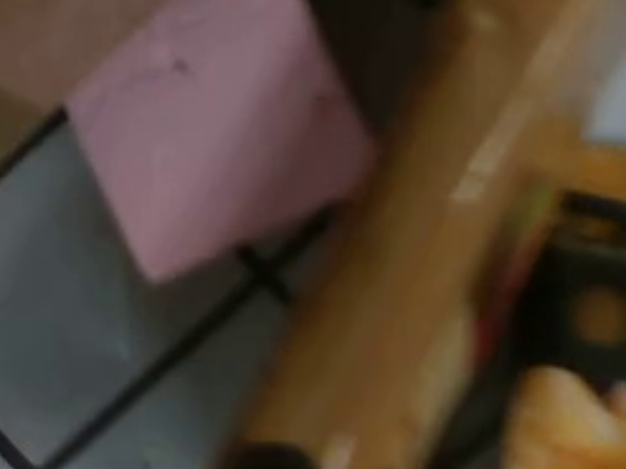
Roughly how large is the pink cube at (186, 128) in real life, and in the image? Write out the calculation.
True size: about 3.5 cm
Endpoints: (96, 171), (329, 61)
Size in pixels = sqrt((329 - 96)^2 + (171 - 61)^2) = 258 px
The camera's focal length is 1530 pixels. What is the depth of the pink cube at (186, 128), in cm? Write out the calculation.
Depth = focal length * true size / size in pixels = 1530 * 3.5 / 258 = 20.8 cm
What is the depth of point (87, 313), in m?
0.241
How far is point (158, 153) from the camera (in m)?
0.207
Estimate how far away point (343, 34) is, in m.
0.240
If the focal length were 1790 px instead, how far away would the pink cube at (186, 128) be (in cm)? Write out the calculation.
Depth = focal length * true size / size in pixels = 1790 * 3.5 / 258 = 24.3 cm
